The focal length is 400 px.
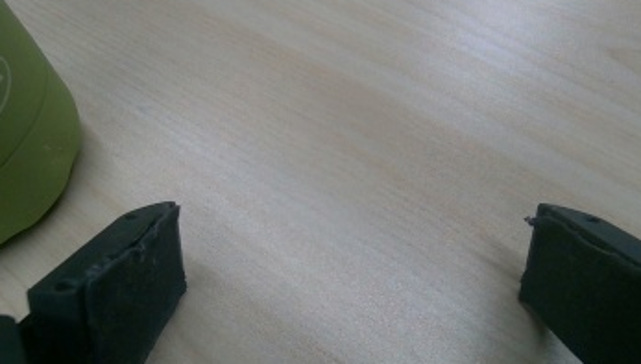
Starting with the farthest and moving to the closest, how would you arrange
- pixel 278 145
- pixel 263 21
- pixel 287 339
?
pixel 263 21
pixel 278 145
pixel 287 339

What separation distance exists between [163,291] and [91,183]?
0.181 ft

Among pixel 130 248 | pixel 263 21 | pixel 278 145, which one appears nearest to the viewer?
pixel 130 248

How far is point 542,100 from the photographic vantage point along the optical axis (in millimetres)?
131

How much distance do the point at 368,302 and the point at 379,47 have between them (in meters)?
0.089

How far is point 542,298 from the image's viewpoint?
7.8 centimetres

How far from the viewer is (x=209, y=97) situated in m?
0.130

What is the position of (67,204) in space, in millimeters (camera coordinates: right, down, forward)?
(-71, 6, 110)

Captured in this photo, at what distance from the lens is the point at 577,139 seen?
124 mm

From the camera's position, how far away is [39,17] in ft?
0.486

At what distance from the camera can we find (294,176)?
0.380 feet

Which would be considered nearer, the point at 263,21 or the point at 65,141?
the point at 65,141

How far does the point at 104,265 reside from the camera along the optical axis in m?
0.060

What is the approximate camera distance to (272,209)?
0.362ft

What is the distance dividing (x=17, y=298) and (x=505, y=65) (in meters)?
0.160

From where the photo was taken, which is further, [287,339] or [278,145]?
[278,145]

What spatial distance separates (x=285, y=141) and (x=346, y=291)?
4.8 centimetres

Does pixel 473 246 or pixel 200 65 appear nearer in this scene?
pixel 473 246

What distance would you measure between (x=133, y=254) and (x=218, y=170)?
53mm

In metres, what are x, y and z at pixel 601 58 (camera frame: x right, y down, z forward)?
(0.098, -0.043, 0.141)

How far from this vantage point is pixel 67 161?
0.345 feet

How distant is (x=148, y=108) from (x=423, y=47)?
0.312 feet

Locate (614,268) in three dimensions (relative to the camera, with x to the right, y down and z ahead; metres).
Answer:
(0.044, 0.013, 0.060)
